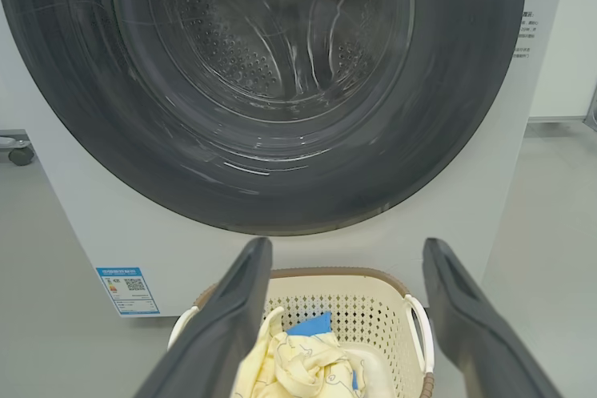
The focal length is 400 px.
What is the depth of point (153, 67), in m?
0.418
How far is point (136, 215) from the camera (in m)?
0.507
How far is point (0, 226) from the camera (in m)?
0.883
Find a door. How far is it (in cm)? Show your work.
Location: (466, 74)
Endpoints: (31, 74), (505, 74)
Span in the image = 505 - 31 = 474 px
True span ≈ 45.9 cm
Distance from the camera = focal length × true span / span in the image = 400 × 45.9 / 474 = 38.7 cm
